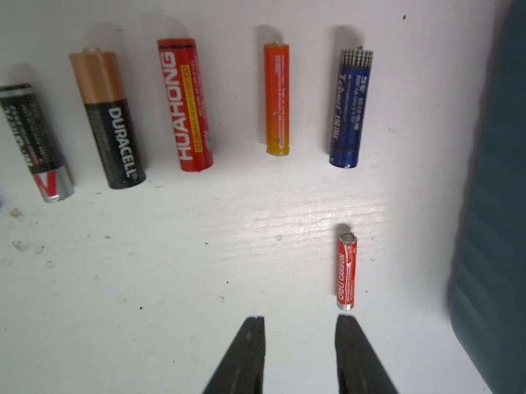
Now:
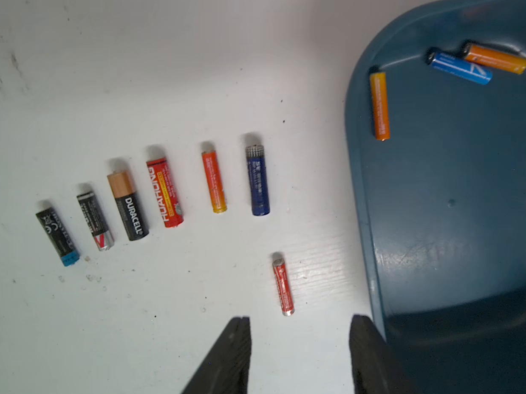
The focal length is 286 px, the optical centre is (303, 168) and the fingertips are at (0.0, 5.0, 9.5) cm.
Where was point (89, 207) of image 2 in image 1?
[26, 115]
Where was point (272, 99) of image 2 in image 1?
out of view
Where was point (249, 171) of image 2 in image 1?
[344, 91]
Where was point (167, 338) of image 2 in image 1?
[157, 338]
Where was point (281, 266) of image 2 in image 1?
[353, 244]
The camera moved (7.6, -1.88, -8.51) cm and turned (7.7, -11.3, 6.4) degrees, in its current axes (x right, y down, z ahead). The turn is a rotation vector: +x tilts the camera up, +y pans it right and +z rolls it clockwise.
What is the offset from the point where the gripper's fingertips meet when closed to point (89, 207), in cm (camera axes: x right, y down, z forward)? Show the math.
Match in image 1: (26, 115)
Lens distortion: small
Without the rotation = (26, 115) rotated by (-7.7, 11.3, -6.4) degrees = (119, 182)
Disparity in x = 119 - 89 = 30 px
Pixels from centre = 119 - 303 = -184 px
Depth = (focal length × move right - pixels from centre × move ahead) / disparity = (286 × 7.6 - (-184) × (-8.51)) / 30 = (2173.6 - 1565.84) / 30 = 607.76 / 30 = 20.3 cm
Right of the camera ≈ -15.2 cm
Down from the camera ≈ 2.5 cm
From the fingertips = (right, down, depth) - fingertips = (-15.2, 2.5, 20.3) - (0.0, 5.0, 9.5) = (-15.2, -2.5, 10.8) cm
Between the fingers? no
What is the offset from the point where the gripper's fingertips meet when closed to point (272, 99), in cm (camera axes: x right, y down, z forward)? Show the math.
Match in image 1: out of view, so can't triangulate
Depth by eye ≈ 20.3 cm
Right of the camera ≈ -2.2 cm
Down from the camera ≈ -4.6 cm
From the fingertips = (right, down, depth) - fingertips = (-2.2, -4.6, 20.3) - (0.0, 5.0, 9.5) = (-2.2, -9.6, 10.8) cm
Between the fingers? no
